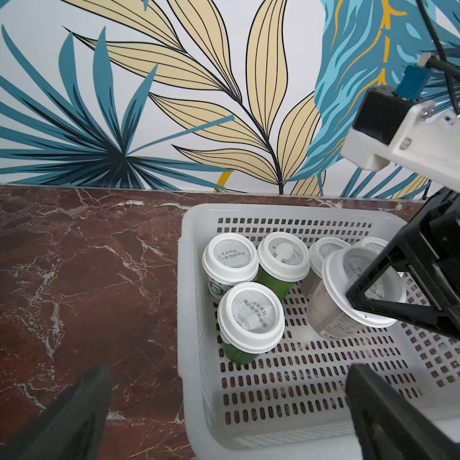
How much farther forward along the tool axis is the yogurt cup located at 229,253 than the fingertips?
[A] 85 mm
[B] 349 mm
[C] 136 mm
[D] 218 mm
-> [D]
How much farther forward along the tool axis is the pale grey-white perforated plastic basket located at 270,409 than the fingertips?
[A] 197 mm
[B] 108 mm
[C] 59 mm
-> [B]
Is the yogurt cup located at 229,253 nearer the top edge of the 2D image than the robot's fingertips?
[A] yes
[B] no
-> [A]
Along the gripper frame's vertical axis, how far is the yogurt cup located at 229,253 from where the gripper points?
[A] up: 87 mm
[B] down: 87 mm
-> [B]
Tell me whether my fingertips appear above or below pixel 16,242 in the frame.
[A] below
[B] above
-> [A]
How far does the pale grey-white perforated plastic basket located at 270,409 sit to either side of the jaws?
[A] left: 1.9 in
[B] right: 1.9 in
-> [B]
